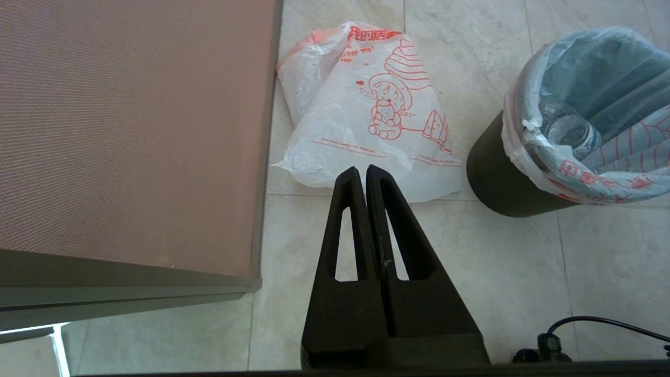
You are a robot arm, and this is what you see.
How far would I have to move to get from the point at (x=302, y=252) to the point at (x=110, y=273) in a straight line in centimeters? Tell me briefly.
The distance is about 46.2 cm.
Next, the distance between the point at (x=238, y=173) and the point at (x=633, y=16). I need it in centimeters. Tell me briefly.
Close to 103.7 cm.
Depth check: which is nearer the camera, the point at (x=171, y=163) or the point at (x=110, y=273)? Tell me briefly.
The point at (x=110, y=273).
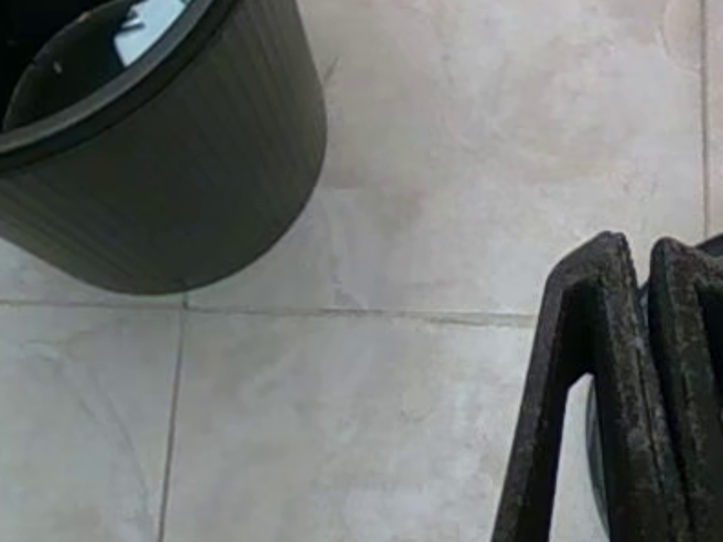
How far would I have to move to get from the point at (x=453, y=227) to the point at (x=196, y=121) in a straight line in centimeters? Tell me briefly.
The distance is about 22.9 cm.
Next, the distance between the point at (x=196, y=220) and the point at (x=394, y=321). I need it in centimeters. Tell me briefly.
Close to 14.3 cm.
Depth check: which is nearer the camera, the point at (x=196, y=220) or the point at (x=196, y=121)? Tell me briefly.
The point at (x=196, y=121).
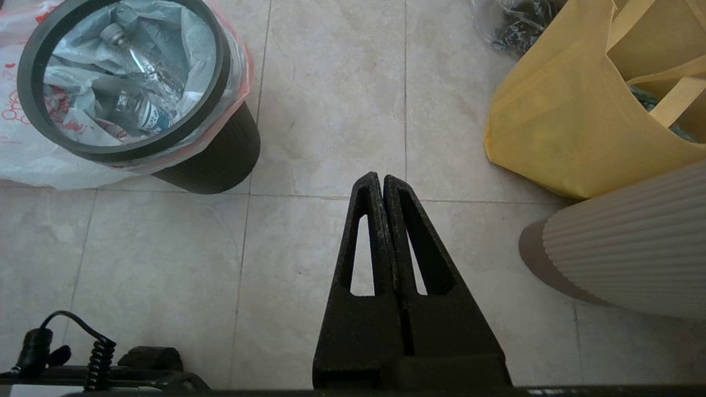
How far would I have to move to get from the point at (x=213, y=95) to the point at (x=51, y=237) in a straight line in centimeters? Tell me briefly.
The distance is about 50.5 cm.
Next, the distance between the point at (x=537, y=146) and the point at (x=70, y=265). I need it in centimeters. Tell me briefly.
Close to 87.2 cm.
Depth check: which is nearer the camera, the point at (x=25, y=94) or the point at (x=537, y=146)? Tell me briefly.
The point at (x=25, y=94).
